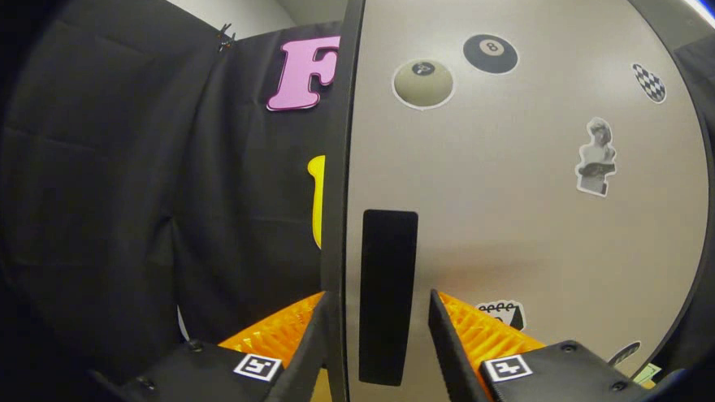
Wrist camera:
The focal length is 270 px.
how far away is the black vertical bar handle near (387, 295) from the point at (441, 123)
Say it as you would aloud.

Fourteen centimetres.

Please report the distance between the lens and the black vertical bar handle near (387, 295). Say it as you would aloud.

Sixteen centimetres.

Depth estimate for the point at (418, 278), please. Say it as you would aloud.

Sixteen centimetres.

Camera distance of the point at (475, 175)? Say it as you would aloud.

Sixteen centimetres.

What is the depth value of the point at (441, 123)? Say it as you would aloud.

Seventeen centimetres.

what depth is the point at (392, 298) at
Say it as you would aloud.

Sixteen centimetres.

